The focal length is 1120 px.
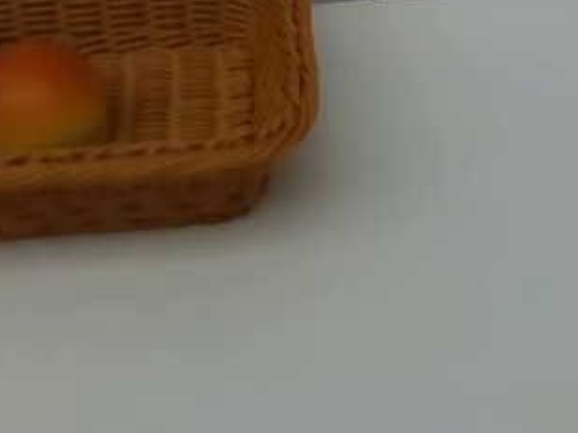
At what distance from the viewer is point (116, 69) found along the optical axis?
600 mm

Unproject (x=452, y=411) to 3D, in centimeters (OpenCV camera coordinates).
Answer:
(6.4, 7.6, 43.3)

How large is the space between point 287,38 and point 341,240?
0.094 meters

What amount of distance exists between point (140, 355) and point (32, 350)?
4.8 cm

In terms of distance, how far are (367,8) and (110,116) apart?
0.165m

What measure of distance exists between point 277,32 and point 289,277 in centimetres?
11.8

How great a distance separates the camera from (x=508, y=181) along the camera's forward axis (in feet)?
1.724

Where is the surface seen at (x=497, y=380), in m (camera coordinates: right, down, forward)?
(0.083, 0.065, 0.442)

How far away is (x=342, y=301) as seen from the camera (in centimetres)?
48.2

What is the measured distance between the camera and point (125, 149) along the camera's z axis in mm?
473

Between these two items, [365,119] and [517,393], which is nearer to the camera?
[517,393]

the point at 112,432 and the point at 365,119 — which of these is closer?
the point at 112,432

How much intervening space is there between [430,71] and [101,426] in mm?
263

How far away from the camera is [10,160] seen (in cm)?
47.6

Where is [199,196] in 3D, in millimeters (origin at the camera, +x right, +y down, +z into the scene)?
(-40, -9, 500)

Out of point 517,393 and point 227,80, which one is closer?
point 517,393

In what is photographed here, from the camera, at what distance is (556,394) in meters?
0.433

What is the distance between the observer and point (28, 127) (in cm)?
51.3

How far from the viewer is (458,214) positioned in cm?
51.4

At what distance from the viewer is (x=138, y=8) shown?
0.591 meters

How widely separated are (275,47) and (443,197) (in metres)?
0.105
